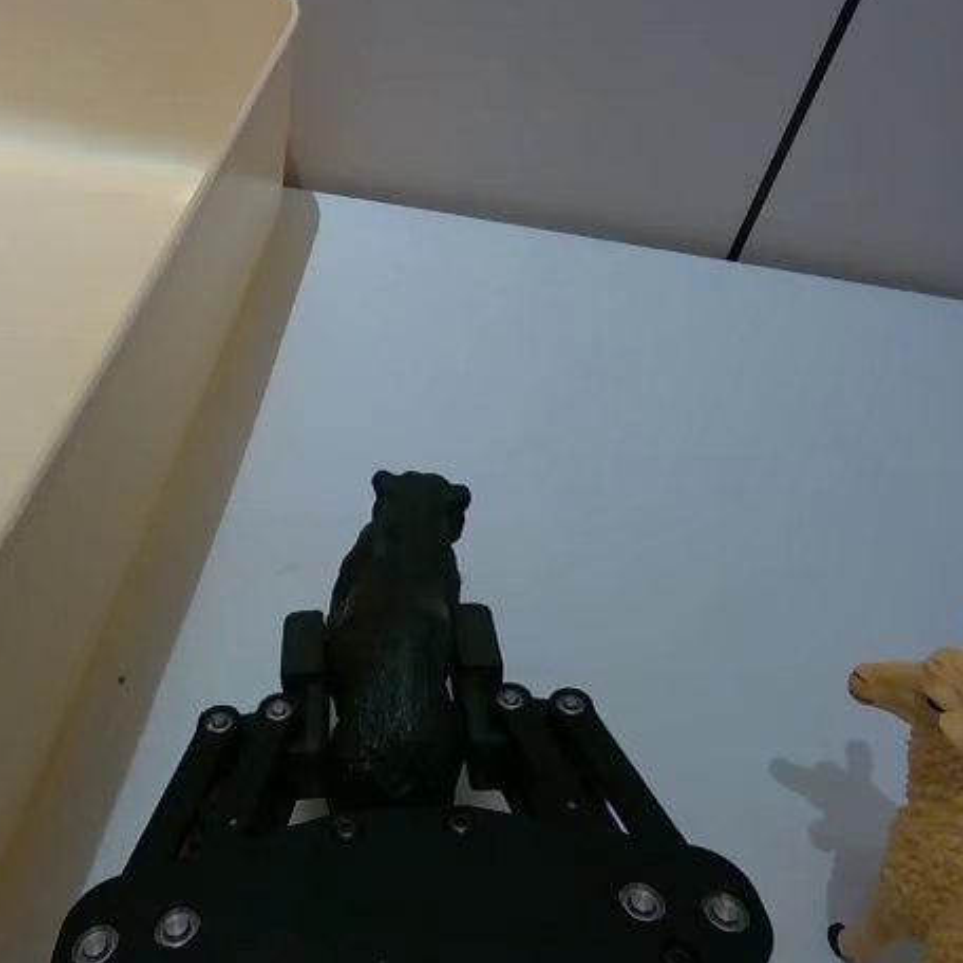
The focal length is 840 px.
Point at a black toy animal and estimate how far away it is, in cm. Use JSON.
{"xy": [400, 588], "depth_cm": 16.2}
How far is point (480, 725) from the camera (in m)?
0.148
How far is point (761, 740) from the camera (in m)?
0.196
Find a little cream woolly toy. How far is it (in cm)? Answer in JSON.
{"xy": [947, 809], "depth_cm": 13.8}
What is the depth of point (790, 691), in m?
0.206
